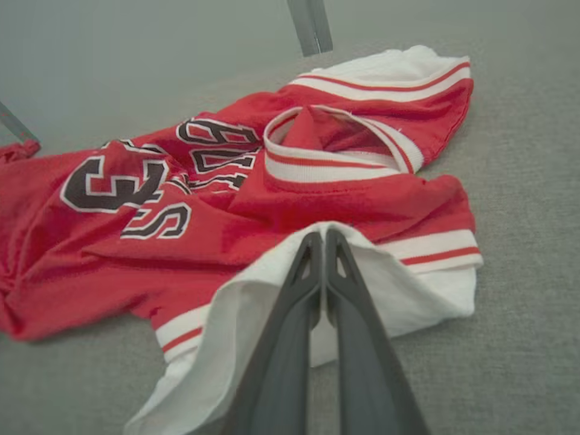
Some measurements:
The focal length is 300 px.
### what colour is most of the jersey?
mostly red

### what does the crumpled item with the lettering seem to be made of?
it looks like soft fabric.

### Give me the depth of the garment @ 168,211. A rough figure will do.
Approx. 7 inches

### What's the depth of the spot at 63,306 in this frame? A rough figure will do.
Approx. 8 inches

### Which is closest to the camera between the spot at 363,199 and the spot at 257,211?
The spot at 363,199

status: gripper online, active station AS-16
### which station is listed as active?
the active station is AS-16.

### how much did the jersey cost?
i can't tell its price from a photo.

